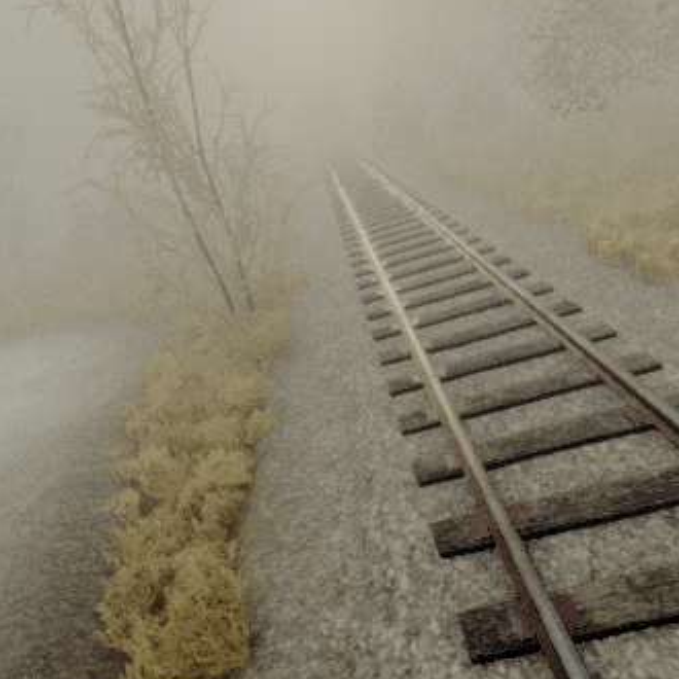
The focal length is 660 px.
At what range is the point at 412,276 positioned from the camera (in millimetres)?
12042

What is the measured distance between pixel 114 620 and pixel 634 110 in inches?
976

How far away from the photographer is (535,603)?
12.3ft

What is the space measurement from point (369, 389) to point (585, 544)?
3.75m

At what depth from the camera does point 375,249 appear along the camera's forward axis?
15.0m

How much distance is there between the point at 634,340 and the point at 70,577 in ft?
21.8

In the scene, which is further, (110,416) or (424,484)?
(110,416)

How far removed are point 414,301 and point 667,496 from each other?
614 cm

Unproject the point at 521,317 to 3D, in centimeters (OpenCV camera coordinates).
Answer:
(224, -22, 850)

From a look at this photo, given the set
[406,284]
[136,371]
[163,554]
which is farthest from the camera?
[136,371]

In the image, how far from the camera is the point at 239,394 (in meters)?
9.58

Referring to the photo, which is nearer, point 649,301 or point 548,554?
point 548,554

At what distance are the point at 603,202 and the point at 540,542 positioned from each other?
11.2 meters

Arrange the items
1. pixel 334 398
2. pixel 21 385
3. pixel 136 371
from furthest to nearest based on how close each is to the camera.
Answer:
pixel 21 385, pixel 136 371, pixel 334 398

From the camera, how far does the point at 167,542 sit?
21.6 feet

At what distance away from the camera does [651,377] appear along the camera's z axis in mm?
6361

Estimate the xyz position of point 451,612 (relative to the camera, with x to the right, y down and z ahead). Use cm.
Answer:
(71, 176, 414)

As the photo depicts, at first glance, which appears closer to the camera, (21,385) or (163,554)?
(163,554)

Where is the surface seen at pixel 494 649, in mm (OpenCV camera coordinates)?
(889, 1799, 3714)

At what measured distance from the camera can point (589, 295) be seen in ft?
29.2
